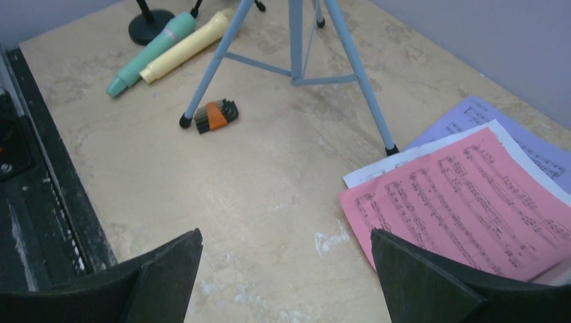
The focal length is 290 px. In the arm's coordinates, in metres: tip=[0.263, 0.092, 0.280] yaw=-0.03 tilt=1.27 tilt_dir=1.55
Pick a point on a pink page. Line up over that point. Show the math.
Pink page: at (460, 202)
Spot straight below the gripper: (294, 298)
Gap right in the image ≈ 0.251 m
Gap up in the image ≈ 0.127 m
Image right, in the arm's axes = (cos(yaw), sin(yaw)) = (cos(-0.03), sin(-0.03)) = (1.000, -0.030)
Image up, in the arm's axes = (-sin(yaw), cos(yaw)) = (0.030, 1.000)
Move = gap right * image right + gap up * image up = 0.251 * (1.000, -0.030) + 0.127 * (0.030, 1.000) = (0.255, 0.119) m
New position = tip + move = (0.263, 0.092) + (0.255, 0.119) = (0.518, 0.211) m
Distance to move = sqrt(0.255^2 + 0.119^2) = 0.281 m
Lined up already (within 0.02 m)? 0.281 >= 0.02, so no
